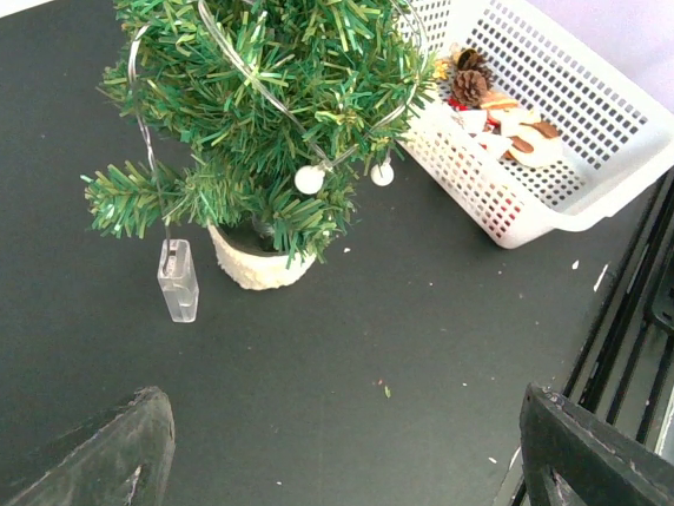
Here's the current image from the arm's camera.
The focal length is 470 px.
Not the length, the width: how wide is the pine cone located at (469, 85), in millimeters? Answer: 44 millimeters
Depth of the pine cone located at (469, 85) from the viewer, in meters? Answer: I'd estimate 0.578 meters.
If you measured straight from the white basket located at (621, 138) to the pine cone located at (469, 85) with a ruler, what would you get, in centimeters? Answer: Approximately 18.9 centimeters.
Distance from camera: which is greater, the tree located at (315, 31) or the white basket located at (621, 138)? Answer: My answer is the white basket.
